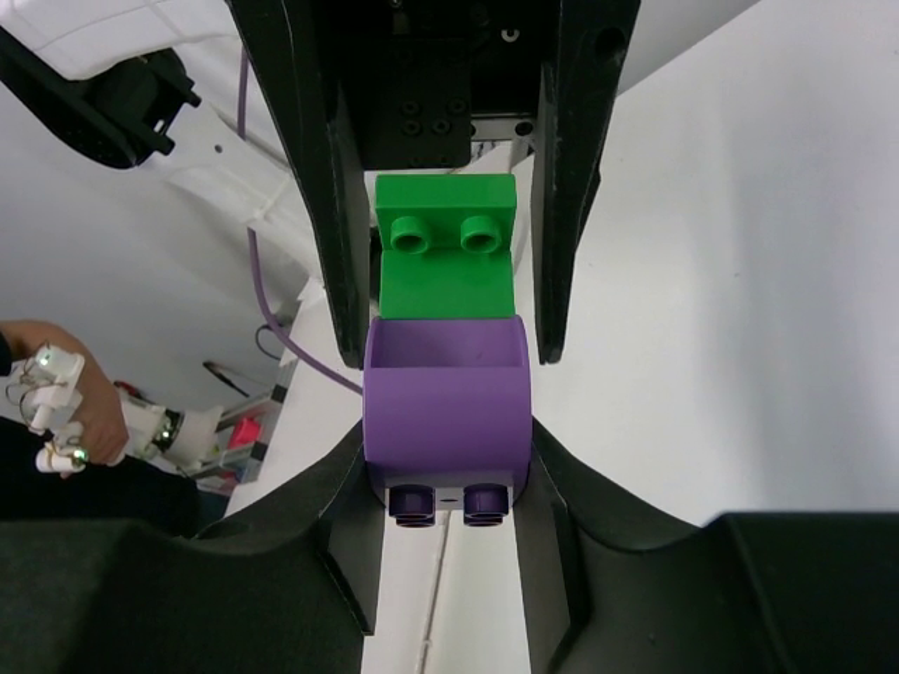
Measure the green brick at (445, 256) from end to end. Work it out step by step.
Real size ≈ 3.3 cm
Edge pixels: (445, 174), (445, 318)
Apparent size = 318 - 174 = 144 px
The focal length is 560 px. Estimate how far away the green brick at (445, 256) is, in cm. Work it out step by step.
Depth = focal length * real size / apparent size = 560 * 3.3 / 144 = 12.8 cm
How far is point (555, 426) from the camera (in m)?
0.468
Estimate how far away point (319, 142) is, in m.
0.137
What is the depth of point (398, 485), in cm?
11.2
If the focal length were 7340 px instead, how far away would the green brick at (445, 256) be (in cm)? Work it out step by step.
Depth = focal length * real size / apparent size = 7340 * 3.3 / 144 = 168.2 cm
